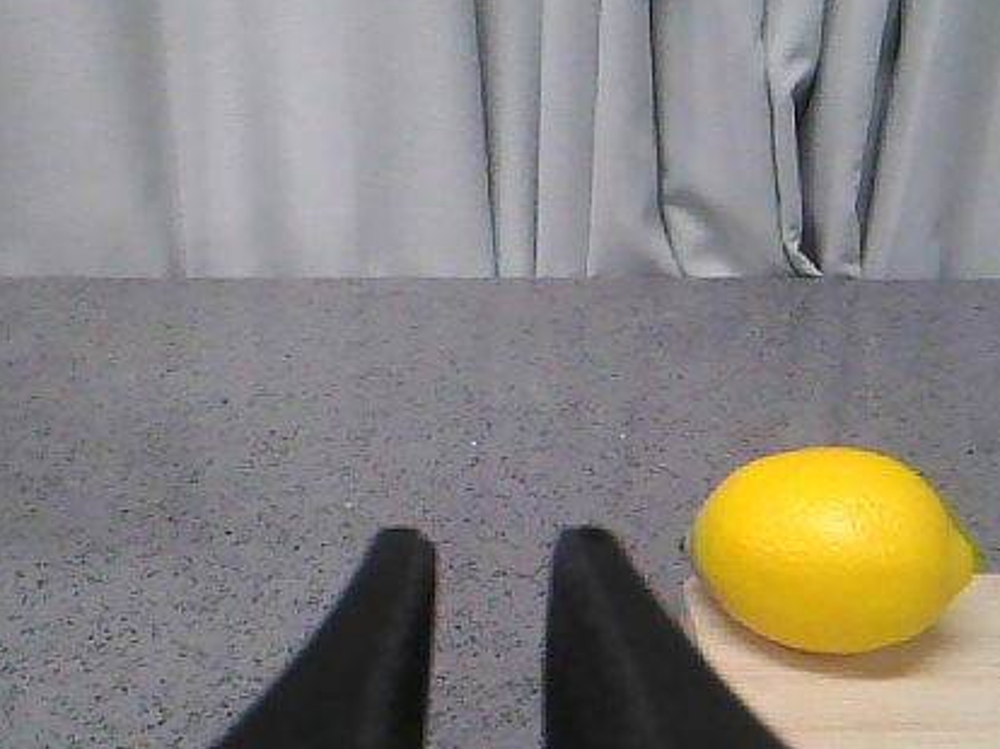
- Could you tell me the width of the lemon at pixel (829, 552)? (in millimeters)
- ~77 mm.
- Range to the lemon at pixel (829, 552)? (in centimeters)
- ~37.7 cm.
